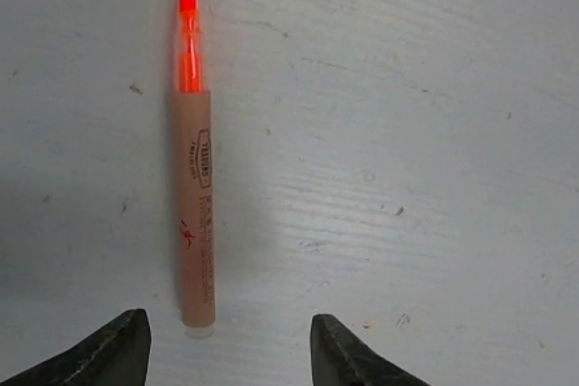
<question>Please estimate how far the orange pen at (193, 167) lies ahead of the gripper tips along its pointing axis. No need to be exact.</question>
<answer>Roughly 4cm ahead of the tips.</answer>
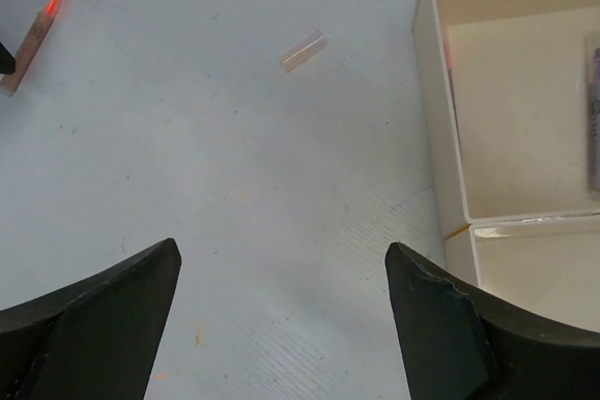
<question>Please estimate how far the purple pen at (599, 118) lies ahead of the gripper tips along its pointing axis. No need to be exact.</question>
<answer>Roughly 13cm ahead of the tips.</answer>
